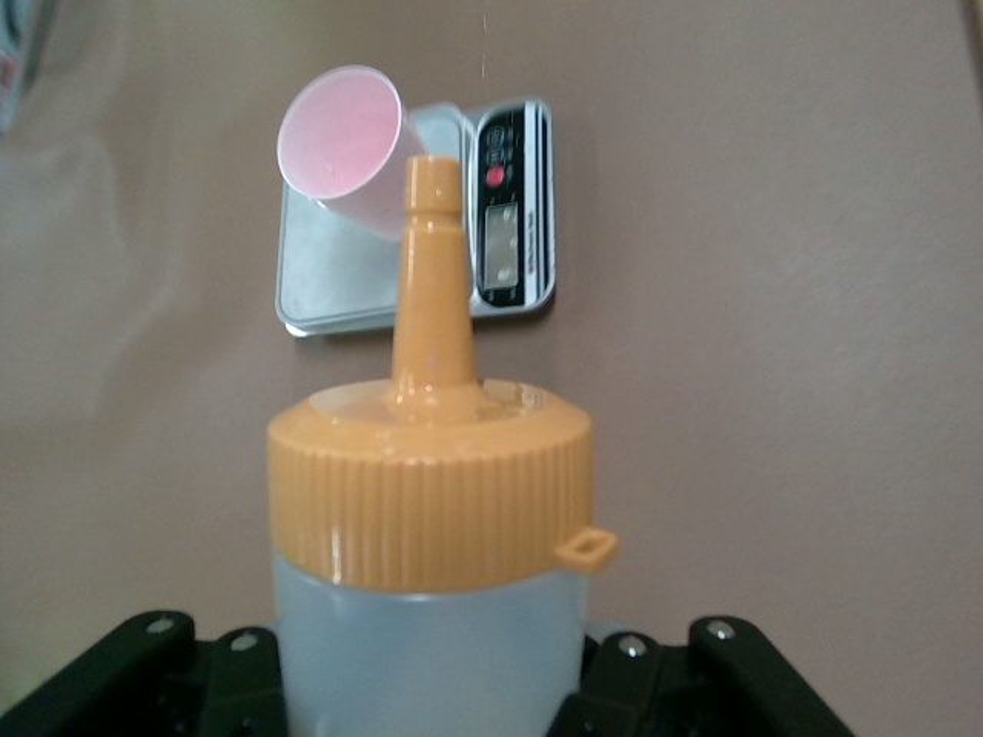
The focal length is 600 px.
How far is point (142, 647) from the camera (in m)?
0.098
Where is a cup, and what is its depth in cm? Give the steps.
Position in the image: (341, 138)
Endpoints: (326, 206), (392, 82)
Apparent span = sqrt((392 - 326)^2 + (206 - 82)^2) = 140 px
True span ≈ 7.1 cm
Depth = focal length * true span / apparent span = 600 * 7.1 / 140 = 30.4 cm
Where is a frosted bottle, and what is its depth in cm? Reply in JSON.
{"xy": [432, 630], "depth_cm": 7.8}
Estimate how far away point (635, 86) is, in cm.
39.2
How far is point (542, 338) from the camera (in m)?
0.379
